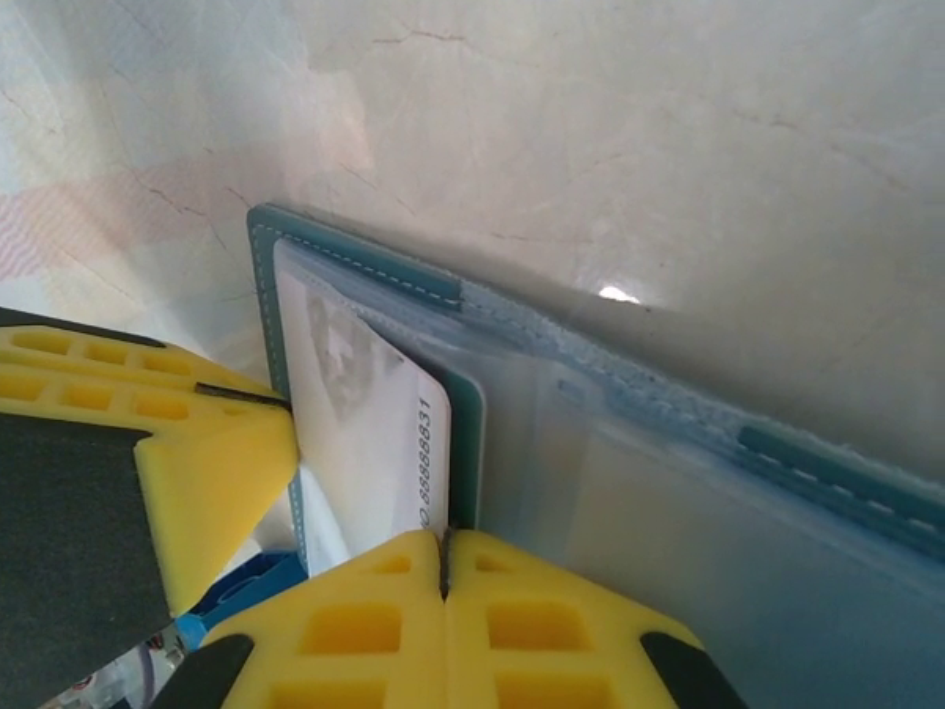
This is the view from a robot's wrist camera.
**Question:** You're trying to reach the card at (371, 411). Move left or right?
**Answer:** That's left.

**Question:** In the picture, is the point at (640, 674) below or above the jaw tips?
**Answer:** The point at (640, 674) appears below the jaw tips in the picture.

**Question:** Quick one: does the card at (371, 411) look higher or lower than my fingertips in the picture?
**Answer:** In the picture, the card at (371, 411) appears higher than the fingertips.

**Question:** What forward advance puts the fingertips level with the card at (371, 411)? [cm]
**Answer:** Around 2 centimeters forward.

